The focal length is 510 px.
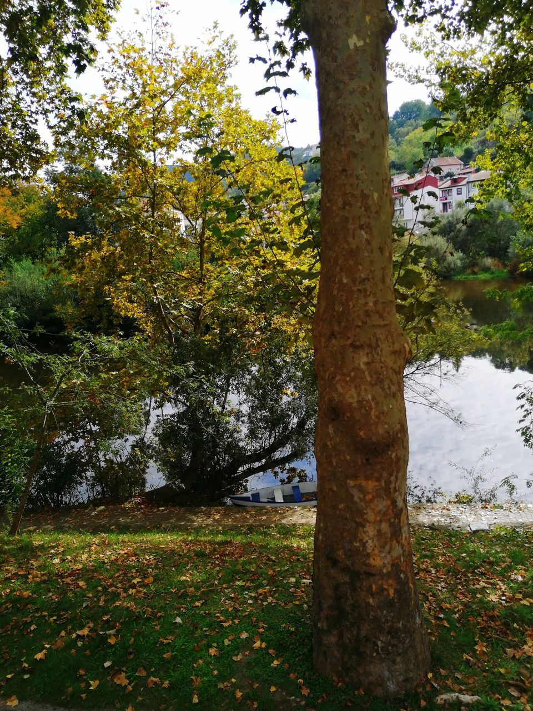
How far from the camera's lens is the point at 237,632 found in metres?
4.46

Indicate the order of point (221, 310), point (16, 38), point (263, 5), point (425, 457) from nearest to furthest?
point (263, 5), point (16, 38), point (221, 310), point (425, 457)

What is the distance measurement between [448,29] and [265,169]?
5836mm

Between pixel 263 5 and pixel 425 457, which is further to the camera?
pixel 425 457

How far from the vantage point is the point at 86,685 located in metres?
4.10

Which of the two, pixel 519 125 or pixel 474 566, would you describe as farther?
pixel 519 125

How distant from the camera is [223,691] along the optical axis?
3873 millimetres

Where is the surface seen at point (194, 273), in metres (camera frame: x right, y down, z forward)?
(-2.03, -2.31, 14.34)

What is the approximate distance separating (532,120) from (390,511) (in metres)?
11.0

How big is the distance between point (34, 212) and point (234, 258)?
101ft

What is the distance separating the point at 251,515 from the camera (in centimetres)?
1191

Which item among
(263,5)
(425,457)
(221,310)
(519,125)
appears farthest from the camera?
(425,457)

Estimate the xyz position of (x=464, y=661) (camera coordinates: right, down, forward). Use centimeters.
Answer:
(156, 240, 402)

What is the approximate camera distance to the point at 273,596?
5113 mm

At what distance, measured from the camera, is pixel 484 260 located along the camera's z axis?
4147 cm

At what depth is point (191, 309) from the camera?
13.9 meters

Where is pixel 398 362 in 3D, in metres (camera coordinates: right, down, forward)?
(0.95, 0.05, 3.69)

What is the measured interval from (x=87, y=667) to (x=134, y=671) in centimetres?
44

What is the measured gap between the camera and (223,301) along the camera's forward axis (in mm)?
13406

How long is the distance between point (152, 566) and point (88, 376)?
3492 mm

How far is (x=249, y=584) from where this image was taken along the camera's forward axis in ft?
17.9

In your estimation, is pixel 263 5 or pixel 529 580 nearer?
pixel 529 580

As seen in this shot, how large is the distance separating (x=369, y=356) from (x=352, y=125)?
5.26 feet
